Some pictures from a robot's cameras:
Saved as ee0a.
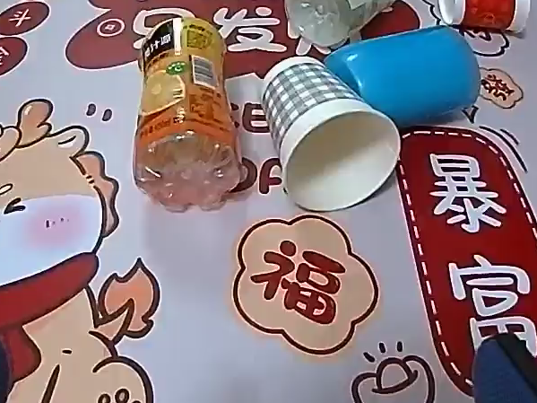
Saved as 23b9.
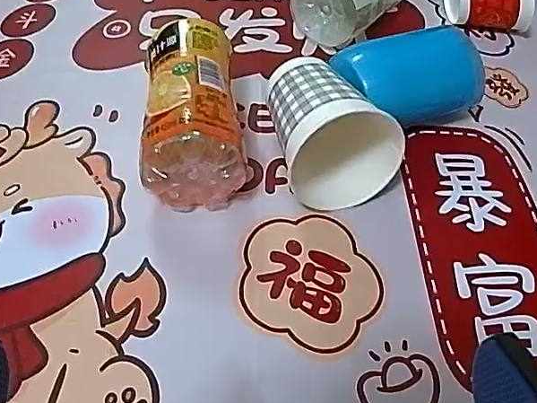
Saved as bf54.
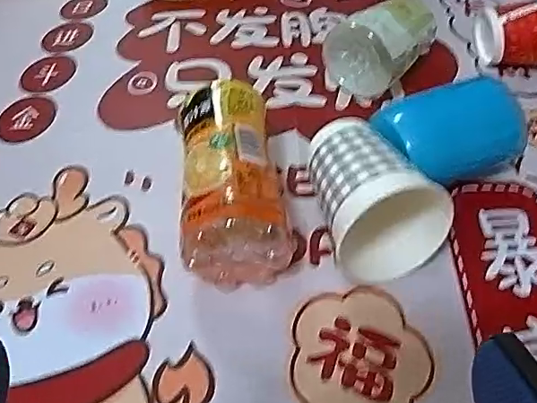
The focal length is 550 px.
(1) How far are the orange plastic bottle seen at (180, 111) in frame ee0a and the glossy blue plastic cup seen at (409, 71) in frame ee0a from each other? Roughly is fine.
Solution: They're about 6 inches apart.
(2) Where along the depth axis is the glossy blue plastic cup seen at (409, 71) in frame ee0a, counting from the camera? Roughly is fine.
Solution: That's 14 inches.
